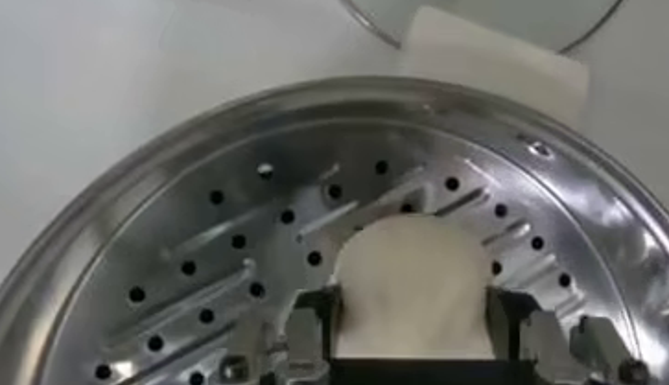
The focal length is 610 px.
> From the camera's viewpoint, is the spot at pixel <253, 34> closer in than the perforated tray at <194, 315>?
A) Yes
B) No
B
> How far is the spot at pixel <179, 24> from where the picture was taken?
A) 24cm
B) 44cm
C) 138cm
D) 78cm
B
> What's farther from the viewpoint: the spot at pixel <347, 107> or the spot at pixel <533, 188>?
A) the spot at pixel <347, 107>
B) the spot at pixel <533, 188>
B
